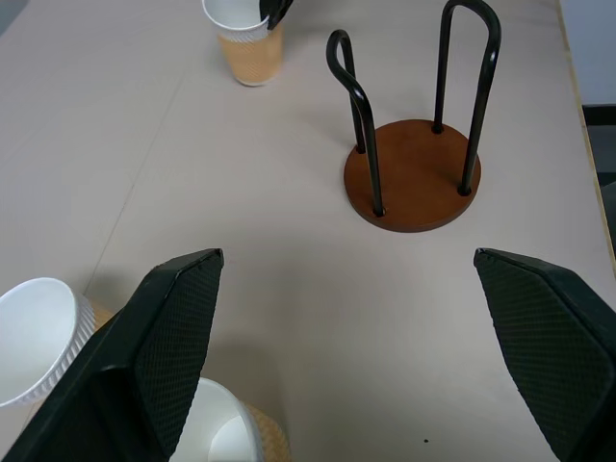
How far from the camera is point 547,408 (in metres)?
0.073

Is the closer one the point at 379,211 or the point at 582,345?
the point at 582,345

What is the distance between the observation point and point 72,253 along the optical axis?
34.6 centimetres

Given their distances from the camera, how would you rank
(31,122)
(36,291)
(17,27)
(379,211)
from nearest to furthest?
(36,291) → (379,211) → (31,122) → (17,27)

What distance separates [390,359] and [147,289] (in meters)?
0.207

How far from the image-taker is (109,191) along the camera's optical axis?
37.2 cm

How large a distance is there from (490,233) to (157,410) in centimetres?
26.1

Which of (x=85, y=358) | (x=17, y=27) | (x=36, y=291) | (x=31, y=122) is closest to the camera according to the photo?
(x=85, y=358)

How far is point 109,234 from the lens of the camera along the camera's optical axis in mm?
347

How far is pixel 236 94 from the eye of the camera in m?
0.396

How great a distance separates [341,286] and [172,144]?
0.231 metres

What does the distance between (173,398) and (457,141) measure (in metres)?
0.294

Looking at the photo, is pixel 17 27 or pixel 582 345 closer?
pixel 582 345

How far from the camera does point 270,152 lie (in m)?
0.348

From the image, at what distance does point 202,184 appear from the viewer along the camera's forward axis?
13.75 inches

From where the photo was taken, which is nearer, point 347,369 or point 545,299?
point 545,299

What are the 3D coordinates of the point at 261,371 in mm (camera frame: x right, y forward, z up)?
(-32, 262, -96)

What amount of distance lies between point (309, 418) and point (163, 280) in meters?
0.202

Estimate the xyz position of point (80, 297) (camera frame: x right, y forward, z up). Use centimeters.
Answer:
(-12.9, 21.4, -3.7)

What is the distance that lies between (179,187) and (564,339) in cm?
33.7

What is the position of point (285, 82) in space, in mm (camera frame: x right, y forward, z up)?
(-23, 387, 154)

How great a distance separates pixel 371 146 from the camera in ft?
0.736

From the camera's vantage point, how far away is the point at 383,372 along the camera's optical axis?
24.5cm
